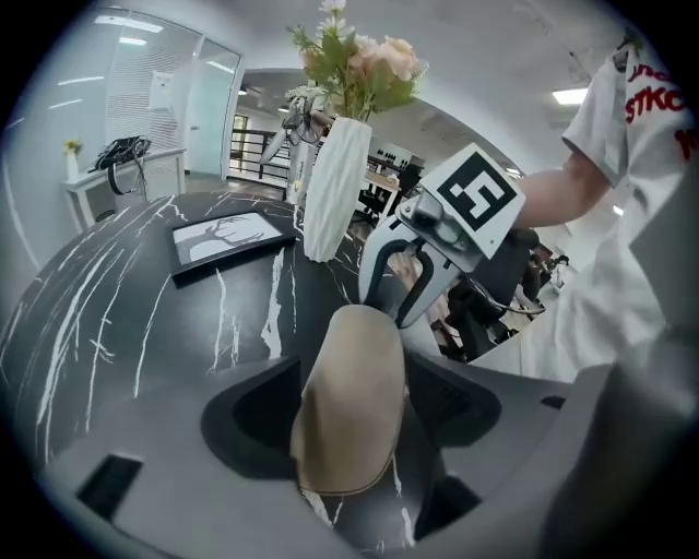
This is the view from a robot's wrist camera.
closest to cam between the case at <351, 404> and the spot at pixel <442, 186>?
case at <351, 404>

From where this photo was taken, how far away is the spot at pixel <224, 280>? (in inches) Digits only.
7.3

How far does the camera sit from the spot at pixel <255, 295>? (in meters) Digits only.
0.187

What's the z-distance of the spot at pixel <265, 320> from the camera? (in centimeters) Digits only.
16.9

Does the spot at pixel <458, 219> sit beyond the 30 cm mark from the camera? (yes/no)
no

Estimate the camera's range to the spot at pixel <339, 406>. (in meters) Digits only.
0.081

